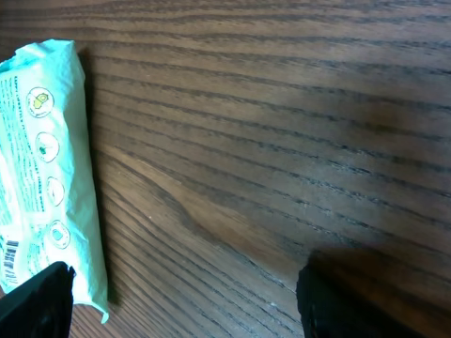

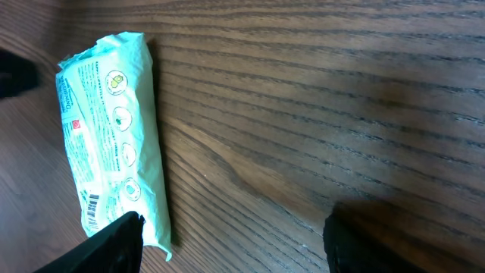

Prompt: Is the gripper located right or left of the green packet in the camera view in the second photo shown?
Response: right

